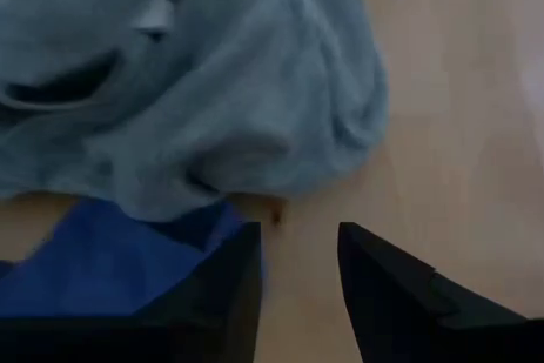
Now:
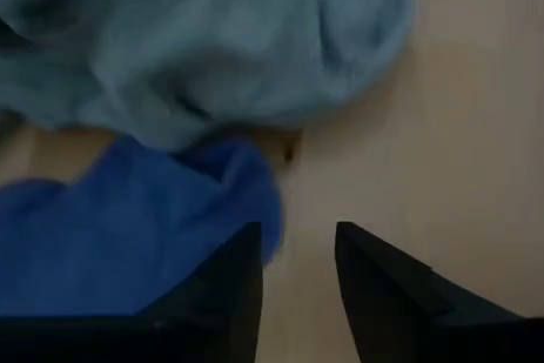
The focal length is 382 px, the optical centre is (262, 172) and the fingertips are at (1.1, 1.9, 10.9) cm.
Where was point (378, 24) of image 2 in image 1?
[368, 106]
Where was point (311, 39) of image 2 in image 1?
[325, 121]
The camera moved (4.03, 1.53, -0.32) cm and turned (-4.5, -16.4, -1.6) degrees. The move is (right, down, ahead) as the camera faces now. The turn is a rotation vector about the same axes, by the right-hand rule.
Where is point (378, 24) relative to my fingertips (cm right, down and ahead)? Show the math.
Same point in image 1: (368, 106)
Lens distortion: small
Without the rotation = (368, 106) rotated by (4.5, 16.4, 1.6) degrees = (506, 68)
Parallax in x = 506 − 378 = 128 px
Pixels from centre = 506 − 262 = 244 px
Depth = (focal length × move right − pixels from centre × move ahead) ÷ parallax = (382 × 4.03 − 244 × (-0.32)) ÷ 128 = (1539.46 − (-78.08)) ÷ 128 = 1617.54 ÷ 128 = 12.6 cm
Right of the camera = (x − centre x) × depth ÷ focal length = (378 − 262) × 12.6 ÷ 382 = 3.8 cm
Down from the camera = (y − centre y) × depth ÷ focal length = (24 − 172) × 12.6 ÷ 382 = -4.9 cm
From the fingertips = (right, down, depth) − fingertips = (3.8, -4.9, 12.6) − (1.1, 1.9, 10.9) = (2.7, -6.8, 1.7) cm
Between the fingers? no
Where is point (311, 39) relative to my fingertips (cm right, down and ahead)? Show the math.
Same point in image 1: (325, 121)
Lens distortion: small
Without the rotation = (325, 121) rotated by (4.5, 16.4, 1.6) degrees = (450, 87)
Parallax in x = 450 − 311 = 139 px
Pixels from centre = 450 − 262 = 188 px
Depth = (focal length × move right − pixels from centre × move ahead) ÷ parallax = (382 × 4.03 − 188 × (-0.32)) ÷ 139 = (1539.46 − (-60.16)) ÷ 139 = 1599.62 ÷ 139 = 11.5 cm
Right of the camera = (x − centre x) × depth ÷ focal length = (311 − 262) × 11.5 ÷ 382 = 1.5 cm
Down from the camera = (y − centre y) × depth ÷ focal length = (39 − 172) × 11.5 ÷ 382 = -4.0 cm
From the fingertips = (right, down, depth) − fingertips = (1.5, -4.0, 11.5) − (1.1, 1.9, 10.9) = (0.4, -5.9, 0.6) cm
Between the fingers? no
